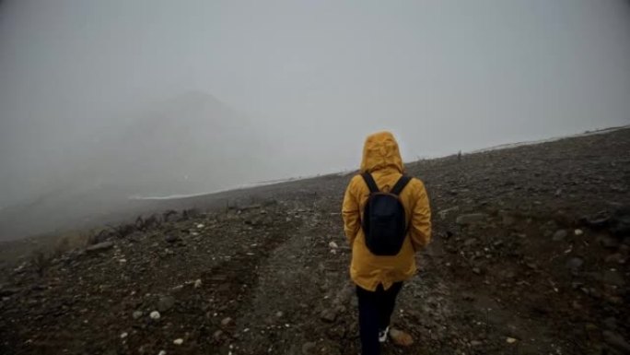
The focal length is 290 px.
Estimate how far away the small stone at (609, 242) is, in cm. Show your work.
Edge pixels: (597, 238), (618, 246)
Physical size ≈ 40.6 cm
Size in the image = sqrt((618 - 597)^2 + (246 - 238)^2) = 22 px
Distance = focal length * physical size / size in the image = 290 * 40.6 / 22 = 535.2 cm
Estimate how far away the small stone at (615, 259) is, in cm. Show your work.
Edge pixels: (606, 256), (627, 259)
Physical size ≈ 36.9 cm
Size in the image = sqrt((627 - 606)^2 + (259 - 256)^2) = 21 px
Distance = focal length * physical size / size in the image = 290 * 36.9 / 21 = 509.6 cm
